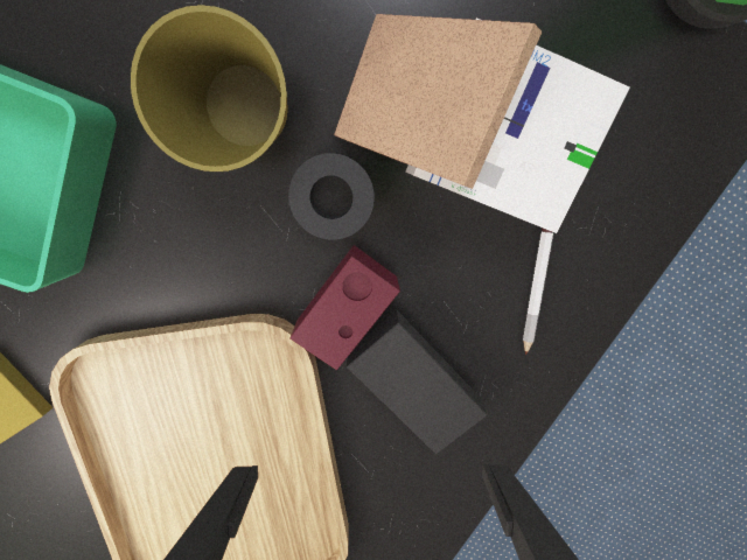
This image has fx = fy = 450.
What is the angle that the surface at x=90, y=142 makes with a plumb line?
roughly 0°
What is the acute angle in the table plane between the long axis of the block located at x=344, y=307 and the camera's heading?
roughly 40°
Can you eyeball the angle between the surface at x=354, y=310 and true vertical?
roughly 90°
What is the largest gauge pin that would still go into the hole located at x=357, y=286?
roughly 0.9 inches
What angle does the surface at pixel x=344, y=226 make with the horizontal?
roughly 0°
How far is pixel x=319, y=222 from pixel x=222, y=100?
roughly 4.4 inches
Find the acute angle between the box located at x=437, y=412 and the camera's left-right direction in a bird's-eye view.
roughly 48°
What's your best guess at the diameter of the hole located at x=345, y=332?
roughly 0.4 inches
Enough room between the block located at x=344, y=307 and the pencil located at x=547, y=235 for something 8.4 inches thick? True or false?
false
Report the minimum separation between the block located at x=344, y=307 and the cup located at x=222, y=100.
roughly 3.6 inches
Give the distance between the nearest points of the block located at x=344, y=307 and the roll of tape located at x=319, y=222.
roughly 0.4 inches
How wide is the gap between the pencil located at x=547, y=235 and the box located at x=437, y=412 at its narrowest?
roughly 2.2 inches
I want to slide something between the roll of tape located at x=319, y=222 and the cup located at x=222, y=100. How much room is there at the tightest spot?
roughly 1.0 inches
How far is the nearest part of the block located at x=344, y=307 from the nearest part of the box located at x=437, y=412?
roughly 0.3 inches
